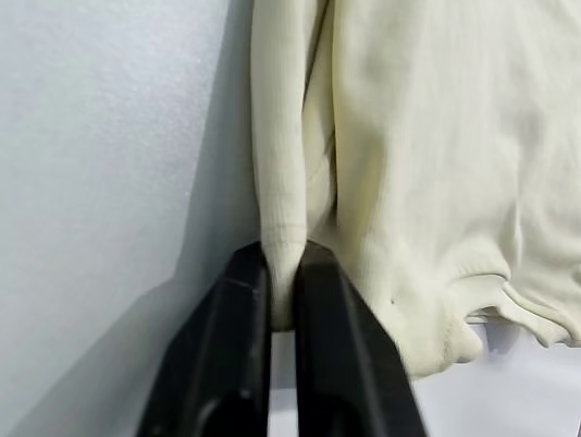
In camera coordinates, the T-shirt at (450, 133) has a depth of 4.8 inches.
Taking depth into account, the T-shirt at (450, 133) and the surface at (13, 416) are 5.8 inches apart.
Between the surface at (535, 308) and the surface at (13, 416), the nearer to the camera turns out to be the surface at (13, 416).
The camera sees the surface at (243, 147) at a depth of 3.3 inches.
